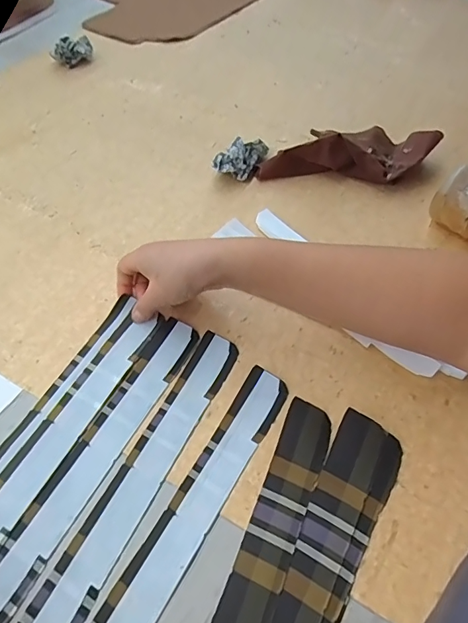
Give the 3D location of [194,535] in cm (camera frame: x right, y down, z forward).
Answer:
(-2.7, 15.6, 33.2)

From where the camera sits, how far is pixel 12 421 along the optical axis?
0.381 meters

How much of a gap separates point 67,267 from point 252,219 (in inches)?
8.16

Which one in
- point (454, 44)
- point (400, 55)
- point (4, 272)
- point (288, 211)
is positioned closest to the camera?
point (4, 272)

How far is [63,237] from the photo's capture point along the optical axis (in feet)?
1.629

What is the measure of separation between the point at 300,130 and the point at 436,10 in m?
0.507

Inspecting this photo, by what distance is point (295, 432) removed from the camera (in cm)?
37.2

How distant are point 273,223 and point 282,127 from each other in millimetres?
199

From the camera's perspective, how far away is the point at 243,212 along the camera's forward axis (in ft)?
1.727

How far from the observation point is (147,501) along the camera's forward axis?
0.346 meters

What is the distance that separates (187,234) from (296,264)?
18.2cm

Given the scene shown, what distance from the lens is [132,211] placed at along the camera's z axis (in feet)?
1.693

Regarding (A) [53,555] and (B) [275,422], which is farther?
(B) [275,422]

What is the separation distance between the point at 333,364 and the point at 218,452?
127mm

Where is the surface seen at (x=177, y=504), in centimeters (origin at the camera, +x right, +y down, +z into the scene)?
(-4.2, 14.0, 34.6)

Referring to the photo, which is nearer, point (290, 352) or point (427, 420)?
point (427, 420)

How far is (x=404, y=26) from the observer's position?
0.815m

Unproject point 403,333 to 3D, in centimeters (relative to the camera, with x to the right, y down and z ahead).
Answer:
(12.5, 1.6, 34.1)

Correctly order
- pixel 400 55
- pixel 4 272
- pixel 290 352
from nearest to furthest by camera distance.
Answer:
pixel 290 352
pixel 4 272
pixel 400 55

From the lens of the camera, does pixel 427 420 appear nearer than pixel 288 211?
Yes

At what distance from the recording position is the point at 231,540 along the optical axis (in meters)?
0.331

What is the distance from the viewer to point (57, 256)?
1.579ft

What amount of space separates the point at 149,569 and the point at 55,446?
11.8 centimetres
